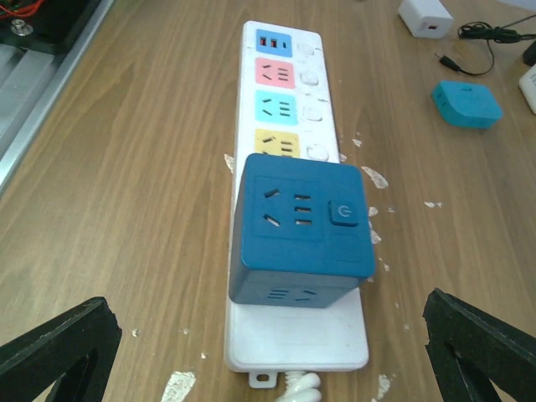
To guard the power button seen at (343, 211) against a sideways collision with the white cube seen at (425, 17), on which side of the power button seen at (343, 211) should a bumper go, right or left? right
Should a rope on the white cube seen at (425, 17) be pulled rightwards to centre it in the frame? no
